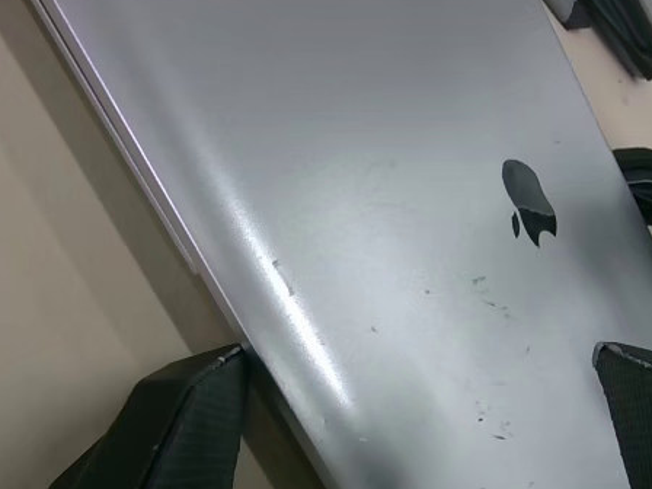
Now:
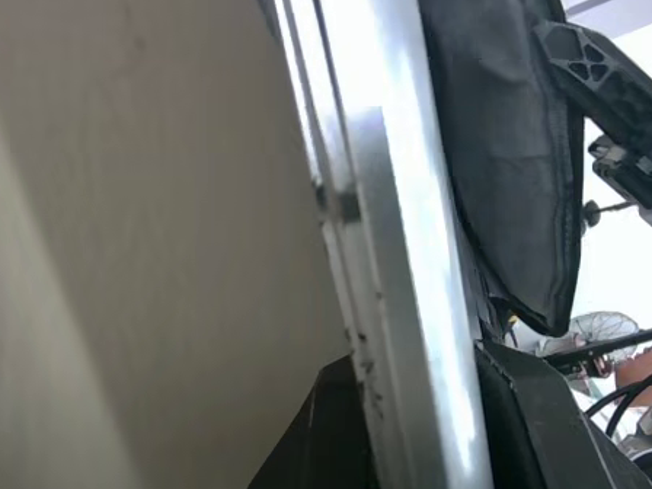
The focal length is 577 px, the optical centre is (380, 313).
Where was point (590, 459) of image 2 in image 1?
on the gripper
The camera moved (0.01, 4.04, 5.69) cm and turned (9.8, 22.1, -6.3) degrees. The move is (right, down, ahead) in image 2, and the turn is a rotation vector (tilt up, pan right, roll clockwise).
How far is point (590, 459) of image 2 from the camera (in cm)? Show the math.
In image 1: it moves with the camera, so can't triangulate
Depth by eye ≈ 6.5 cm
